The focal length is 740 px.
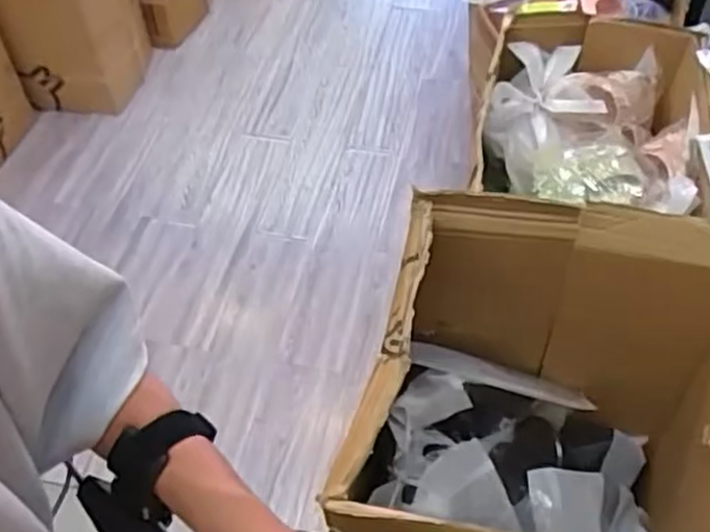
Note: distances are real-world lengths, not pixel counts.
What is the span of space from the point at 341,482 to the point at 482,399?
544 mm

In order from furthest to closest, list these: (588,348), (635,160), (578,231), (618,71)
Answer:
1. (618,71)
2. (635,160)
3. (588,348)
4. (578,231)

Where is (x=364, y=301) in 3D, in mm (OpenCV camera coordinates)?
(26, 102, 2070)

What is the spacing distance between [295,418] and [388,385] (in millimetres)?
1009

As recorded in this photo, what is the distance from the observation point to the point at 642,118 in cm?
161.8

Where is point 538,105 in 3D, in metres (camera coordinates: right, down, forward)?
(0.388, -0.337, 1.577)

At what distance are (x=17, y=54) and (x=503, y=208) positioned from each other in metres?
2.000

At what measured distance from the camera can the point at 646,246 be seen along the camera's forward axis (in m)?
1.047

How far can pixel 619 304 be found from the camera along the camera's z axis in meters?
1.137

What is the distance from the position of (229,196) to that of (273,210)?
182mm

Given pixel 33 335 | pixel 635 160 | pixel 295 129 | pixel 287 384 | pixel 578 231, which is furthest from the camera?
pixel 295 129

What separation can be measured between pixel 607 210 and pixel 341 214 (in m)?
1.274

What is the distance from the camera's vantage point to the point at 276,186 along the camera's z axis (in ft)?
7.737

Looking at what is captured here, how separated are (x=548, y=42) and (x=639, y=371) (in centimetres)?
78.4

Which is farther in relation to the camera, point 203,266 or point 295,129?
point 295,129

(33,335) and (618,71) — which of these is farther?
(618,71)

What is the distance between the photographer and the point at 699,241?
1.024 m

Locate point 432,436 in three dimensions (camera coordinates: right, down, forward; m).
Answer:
(0.131, 0.290, 1.247)

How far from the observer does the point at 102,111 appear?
2.633 meters

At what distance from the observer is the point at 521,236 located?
42.81 inches

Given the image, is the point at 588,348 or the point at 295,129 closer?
the point at 588,348

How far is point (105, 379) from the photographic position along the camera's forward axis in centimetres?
46.0

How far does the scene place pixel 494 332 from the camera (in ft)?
4.164
